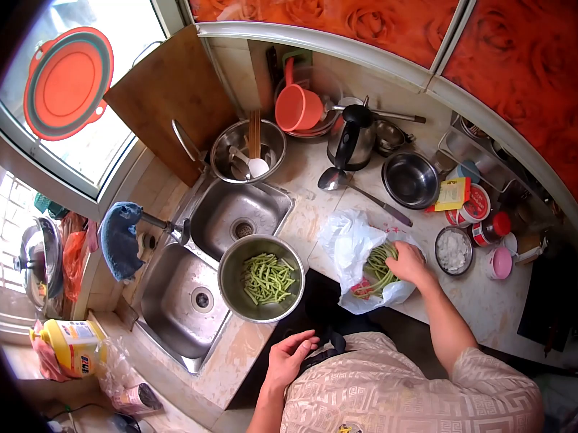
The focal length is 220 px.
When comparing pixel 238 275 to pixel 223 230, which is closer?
pixel 238 275

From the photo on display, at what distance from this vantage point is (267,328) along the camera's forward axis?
0.587 metres

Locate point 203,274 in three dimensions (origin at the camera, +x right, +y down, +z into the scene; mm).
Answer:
(-366, 242, 866)

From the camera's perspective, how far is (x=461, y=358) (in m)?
0.231

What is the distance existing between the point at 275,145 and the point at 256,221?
303mm

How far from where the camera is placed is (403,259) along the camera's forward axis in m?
0.423

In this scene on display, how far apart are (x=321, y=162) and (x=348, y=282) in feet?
1.343

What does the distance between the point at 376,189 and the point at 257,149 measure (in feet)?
1.332

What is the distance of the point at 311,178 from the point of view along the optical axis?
70.2cm

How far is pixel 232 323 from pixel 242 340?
59mm

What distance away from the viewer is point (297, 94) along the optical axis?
593mm

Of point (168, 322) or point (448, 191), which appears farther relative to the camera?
point (168, 322)

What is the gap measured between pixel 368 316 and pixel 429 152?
2.309ft

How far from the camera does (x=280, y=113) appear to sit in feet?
2.226

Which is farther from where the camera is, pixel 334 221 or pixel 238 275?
pixel 238 275

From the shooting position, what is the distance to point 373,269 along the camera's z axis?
567 millimetres

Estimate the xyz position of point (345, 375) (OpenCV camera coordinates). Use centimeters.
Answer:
(8.1, 25.4, 27.9)

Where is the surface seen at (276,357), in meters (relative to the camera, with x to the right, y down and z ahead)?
(-0.031, 0.264, 0.356)

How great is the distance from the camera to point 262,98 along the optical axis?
0.651m

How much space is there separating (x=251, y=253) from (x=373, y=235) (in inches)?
13.99

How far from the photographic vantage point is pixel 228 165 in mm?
756
